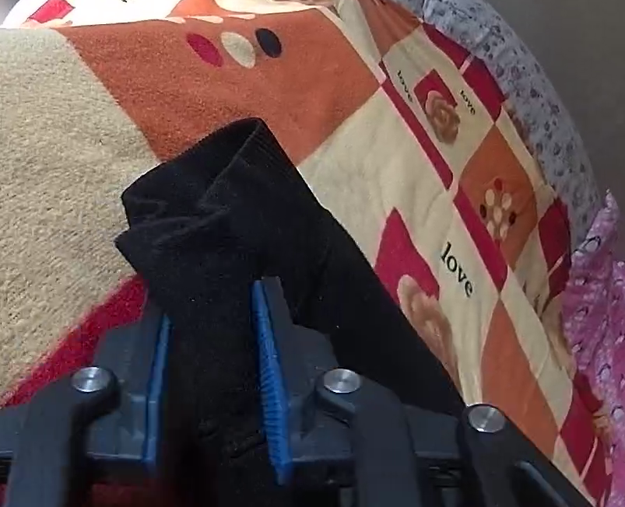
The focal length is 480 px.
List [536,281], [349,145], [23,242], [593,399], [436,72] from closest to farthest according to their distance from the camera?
1. [23,242]
2. [349,145]
3. [436,72]
4. [536,281]
5. [593,399]

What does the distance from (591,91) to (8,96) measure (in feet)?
5.455

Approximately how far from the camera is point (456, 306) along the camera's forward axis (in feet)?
1.394

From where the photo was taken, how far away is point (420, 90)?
2.704 ft

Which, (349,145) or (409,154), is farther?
(409,154)

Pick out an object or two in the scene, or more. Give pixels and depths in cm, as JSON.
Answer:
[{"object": "black pants", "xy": [219, 215], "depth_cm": 13.9}]

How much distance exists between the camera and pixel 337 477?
0.249ft

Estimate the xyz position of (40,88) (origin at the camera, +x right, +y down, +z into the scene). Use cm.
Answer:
(-8.5, -5.1, 12.8)

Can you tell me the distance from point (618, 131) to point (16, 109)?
1744mm

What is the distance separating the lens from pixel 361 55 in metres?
0.448

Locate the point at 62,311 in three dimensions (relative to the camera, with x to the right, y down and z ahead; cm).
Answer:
(-5.9, 1.6, 10.4)

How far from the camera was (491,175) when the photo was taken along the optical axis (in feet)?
3.073

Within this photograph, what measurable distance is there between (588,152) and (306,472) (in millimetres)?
1689

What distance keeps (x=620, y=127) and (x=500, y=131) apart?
29.98 inches

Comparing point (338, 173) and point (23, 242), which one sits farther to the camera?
point (338, 173)

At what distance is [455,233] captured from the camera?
46.7 centimetres

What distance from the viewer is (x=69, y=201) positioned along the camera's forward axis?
0.120 m

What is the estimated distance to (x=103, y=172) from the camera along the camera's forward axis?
0.136 m
